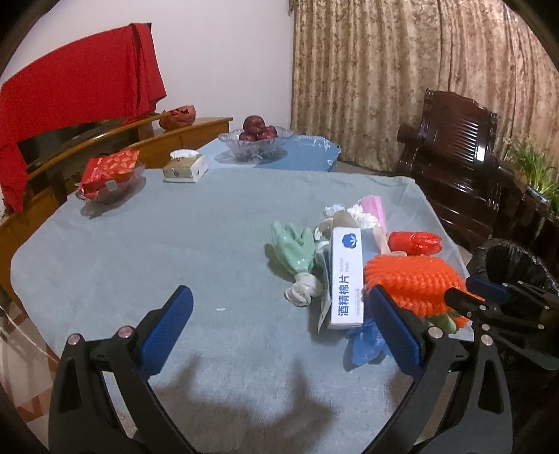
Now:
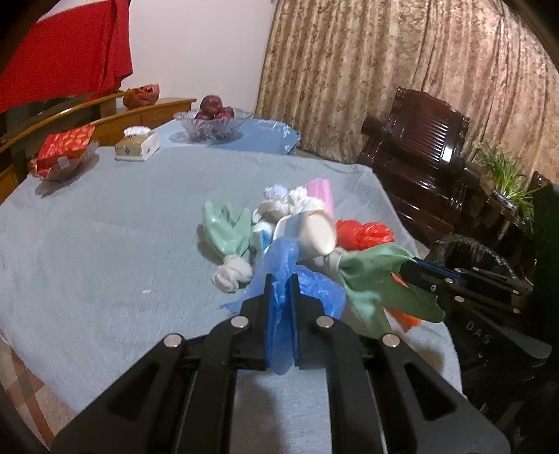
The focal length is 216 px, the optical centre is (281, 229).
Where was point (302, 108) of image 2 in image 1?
[336, 119]
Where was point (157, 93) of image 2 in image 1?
[193, 114]
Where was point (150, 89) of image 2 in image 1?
[186, 111]
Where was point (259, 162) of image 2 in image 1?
[310, 180]
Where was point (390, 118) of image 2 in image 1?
[422, 122]
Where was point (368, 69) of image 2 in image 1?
[394, 74]
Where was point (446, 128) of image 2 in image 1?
[476, 127]
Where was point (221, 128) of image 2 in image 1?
[267, 148]
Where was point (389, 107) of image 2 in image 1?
[420, 111]
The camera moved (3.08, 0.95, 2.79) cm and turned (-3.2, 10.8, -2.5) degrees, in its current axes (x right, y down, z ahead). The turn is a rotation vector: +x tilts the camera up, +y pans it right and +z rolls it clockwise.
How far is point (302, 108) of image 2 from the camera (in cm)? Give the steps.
Same point in image 1: (336, 119)
Lens distortion: too large to triangulate
Estimated depth: about 211.5 cm
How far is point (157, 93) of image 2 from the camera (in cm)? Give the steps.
Same point in image 1: (193, 114)
Lens distortion: too large to triangulate
Estimated depth: about 103.0 cm
